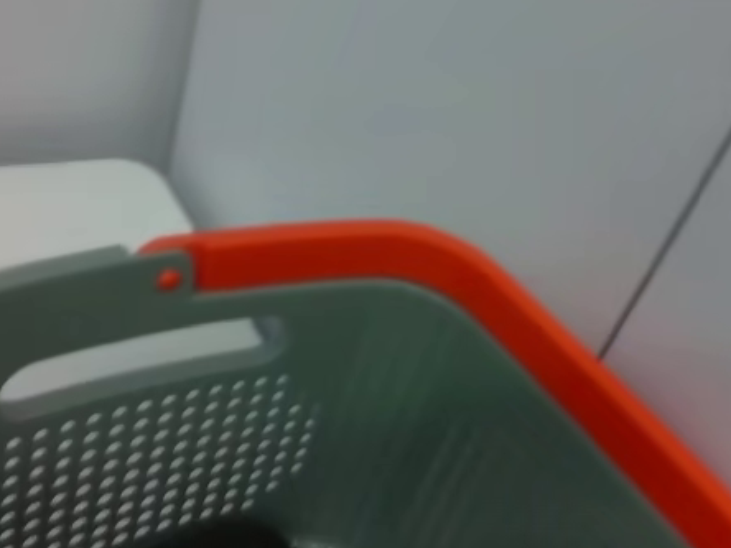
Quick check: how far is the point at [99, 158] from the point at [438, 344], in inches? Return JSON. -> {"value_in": 16.2}
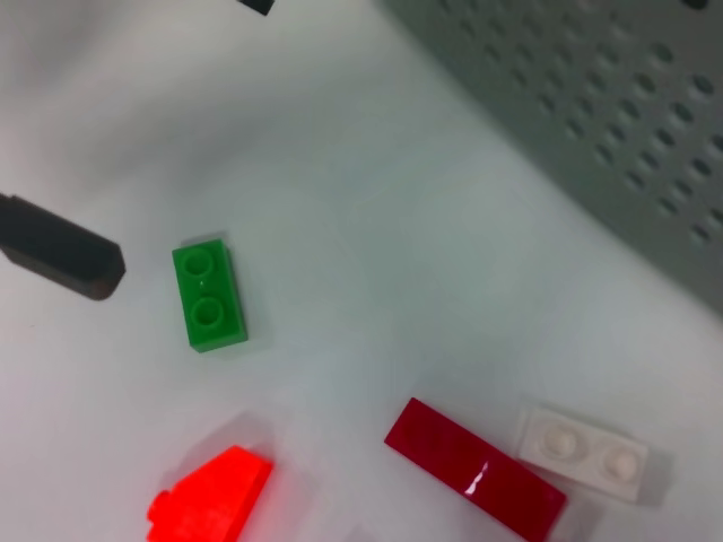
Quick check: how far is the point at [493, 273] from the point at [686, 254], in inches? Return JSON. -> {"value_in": 2.1}
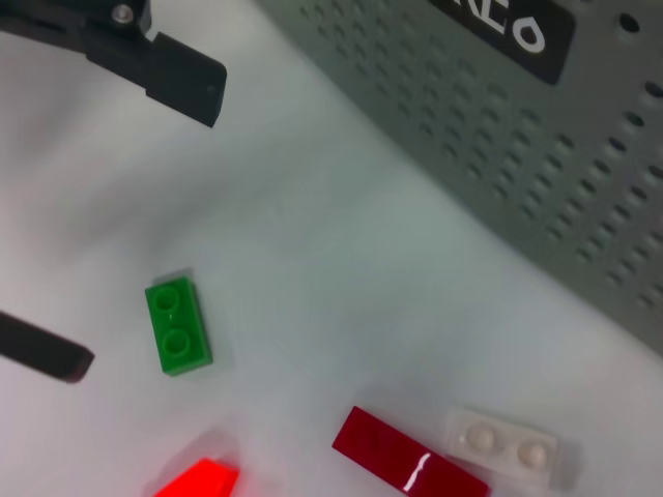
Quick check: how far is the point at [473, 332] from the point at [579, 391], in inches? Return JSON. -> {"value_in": 1.5}
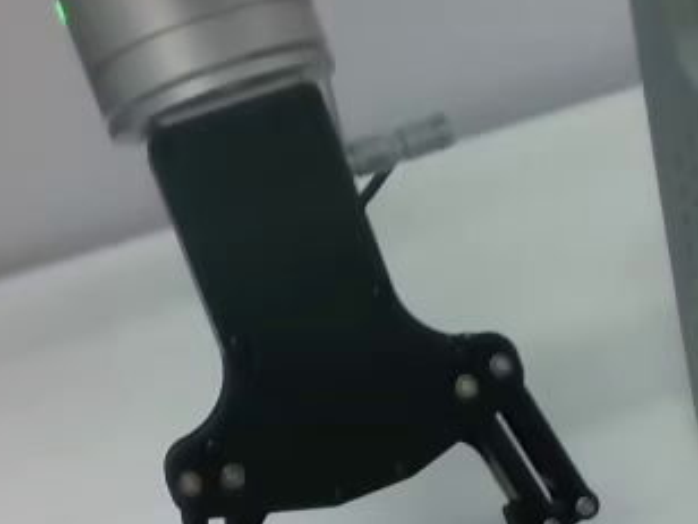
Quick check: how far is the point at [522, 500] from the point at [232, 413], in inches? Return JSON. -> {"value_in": 3.2}
